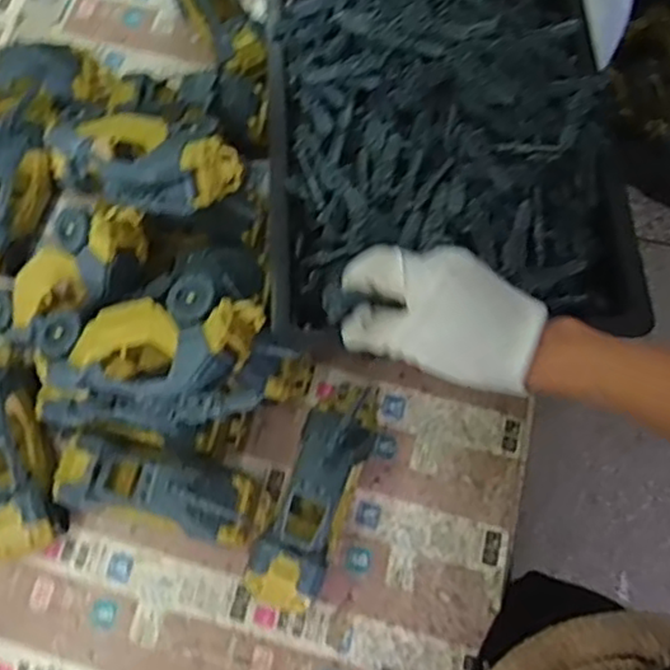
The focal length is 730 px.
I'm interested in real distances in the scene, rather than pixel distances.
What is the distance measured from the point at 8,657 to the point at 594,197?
0.62 meters

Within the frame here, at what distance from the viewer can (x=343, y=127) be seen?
24.65 inches

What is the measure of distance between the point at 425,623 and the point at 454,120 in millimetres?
418

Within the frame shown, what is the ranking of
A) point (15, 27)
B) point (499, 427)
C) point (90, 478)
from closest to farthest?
point (90, 478)
point (499, 427)
point (15, 27)

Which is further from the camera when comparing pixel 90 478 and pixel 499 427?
pixel 499 427

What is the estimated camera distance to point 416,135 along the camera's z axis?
0.63 meters

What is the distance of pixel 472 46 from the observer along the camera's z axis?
608 millimetres

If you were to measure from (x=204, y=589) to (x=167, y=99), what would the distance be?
450 millimetres

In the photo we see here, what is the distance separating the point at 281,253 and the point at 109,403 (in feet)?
0.60

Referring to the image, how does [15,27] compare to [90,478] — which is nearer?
[90,478]

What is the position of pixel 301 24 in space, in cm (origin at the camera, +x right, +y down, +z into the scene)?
(-3.1, -29.3, 65.9)

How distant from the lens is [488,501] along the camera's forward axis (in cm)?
64.5

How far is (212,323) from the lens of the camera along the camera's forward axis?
523 millimetres

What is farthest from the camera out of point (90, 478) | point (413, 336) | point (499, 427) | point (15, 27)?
point (15, 27)

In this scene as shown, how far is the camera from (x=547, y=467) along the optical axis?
1343mm

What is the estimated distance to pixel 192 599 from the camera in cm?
62.1

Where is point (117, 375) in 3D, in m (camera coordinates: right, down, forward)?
(-0.166, 0.029, 0.559)

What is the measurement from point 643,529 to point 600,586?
124mm

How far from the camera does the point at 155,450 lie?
2.019ft

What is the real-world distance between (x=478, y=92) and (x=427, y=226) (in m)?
0.12

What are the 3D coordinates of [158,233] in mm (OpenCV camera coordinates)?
(-166, -97, 674)

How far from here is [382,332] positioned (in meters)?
0.46

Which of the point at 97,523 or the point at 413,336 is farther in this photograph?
the point at 97,523
